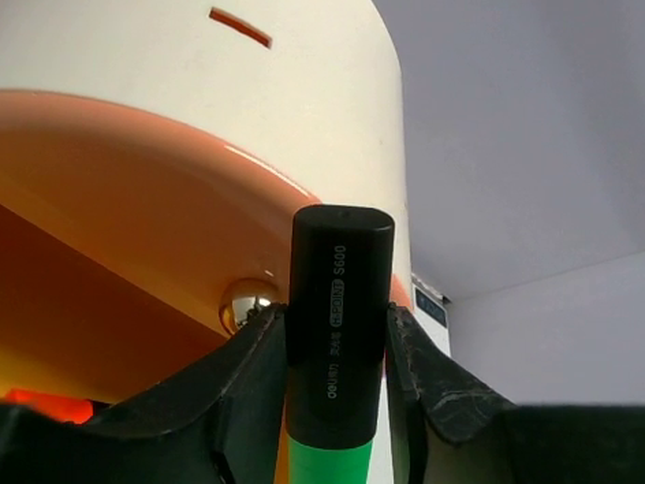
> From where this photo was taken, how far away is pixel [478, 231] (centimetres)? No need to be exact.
Approx. 77 cm
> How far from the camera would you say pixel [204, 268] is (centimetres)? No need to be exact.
Approx. 19 cm
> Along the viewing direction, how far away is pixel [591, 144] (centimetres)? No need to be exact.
Approx. 61 cm
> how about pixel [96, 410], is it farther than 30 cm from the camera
No
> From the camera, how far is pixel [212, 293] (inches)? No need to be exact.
Approx. 8 in
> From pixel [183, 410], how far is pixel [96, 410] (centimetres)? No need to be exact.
Approx. 19 cm
